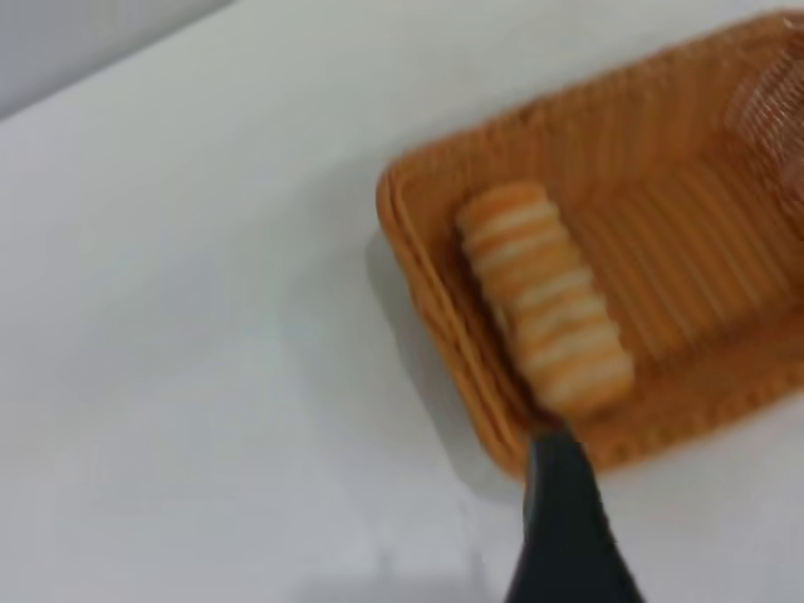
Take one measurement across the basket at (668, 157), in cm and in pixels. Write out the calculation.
Physical span ≈ 20.0 cm
Edge pixels: (580, 86), (711, 428)
Apparent span = √((711 − 580)² + (428 − 86)²) = 366 px
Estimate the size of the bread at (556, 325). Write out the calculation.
Physical span ≈ 14.0 cm
Edge pixels: (491, 189), (596, 409)
Apparent span = √((596 − 491)² + (409 − 189)²) = 244 px
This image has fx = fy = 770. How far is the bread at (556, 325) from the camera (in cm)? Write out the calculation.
Distance = focal length × physical span / apparent span = 770 × 14.0 / 244 = 44.2 cm
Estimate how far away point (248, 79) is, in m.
0.545
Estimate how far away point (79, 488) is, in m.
0.448
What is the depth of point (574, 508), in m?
0.099
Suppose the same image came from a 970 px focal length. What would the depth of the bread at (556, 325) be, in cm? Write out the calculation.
Distance = focal length × physical span / apparent span = 970 × 14.0 / 244 = 55.7 cm
